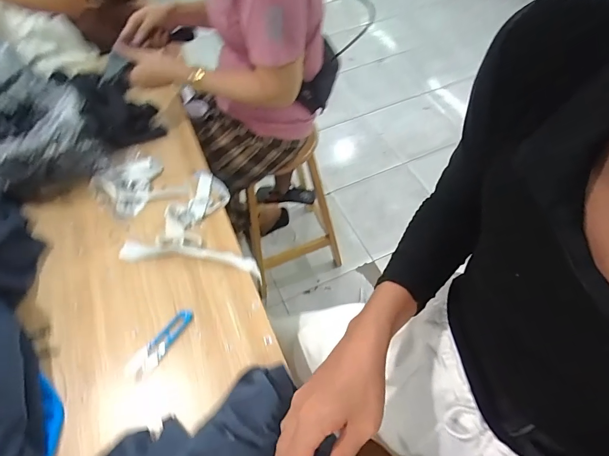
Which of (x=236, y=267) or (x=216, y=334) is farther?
(x=236, y=267)

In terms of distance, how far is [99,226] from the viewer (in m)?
0.699

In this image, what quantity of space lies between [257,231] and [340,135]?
2.937ft

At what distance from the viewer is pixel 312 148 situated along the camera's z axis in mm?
1018

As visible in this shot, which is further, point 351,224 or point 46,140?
point 351,224

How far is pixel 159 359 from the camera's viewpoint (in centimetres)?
56.2

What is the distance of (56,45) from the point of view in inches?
41.38

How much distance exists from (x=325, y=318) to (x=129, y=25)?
2.316 feet

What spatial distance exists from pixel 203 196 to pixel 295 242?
3.274ft

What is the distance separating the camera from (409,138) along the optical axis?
2.026 metres

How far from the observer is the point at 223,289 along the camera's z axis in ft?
2.051

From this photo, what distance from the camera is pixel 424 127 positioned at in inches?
80.51

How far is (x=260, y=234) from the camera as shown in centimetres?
133.4

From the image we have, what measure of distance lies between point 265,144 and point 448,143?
1352mm

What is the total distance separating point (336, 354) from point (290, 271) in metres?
1.169

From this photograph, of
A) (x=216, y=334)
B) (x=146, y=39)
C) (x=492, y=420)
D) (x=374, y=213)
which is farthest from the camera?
(x=374, y=213)

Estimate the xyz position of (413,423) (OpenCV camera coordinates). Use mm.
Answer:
(147, 264, 498)

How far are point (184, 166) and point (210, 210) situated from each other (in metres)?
0.188

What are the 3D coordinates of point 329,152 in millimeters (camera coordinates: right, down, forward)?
(132, -395, 1935)

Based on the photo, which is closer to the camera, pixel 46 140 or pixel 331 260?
pixel 46 140

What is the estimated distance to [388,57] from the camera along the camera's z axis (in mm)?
2414

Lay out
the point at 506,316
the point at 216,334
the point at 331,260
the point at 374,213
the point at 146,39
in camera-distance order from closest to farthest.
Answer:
1. the point at 506,316
2. the point at 216,334
3. the point at 146,39
4. the point at 331,260
5. the point at 374,213

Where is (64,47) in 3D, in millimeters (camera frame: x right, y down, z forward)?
(-697, -524, 1071)
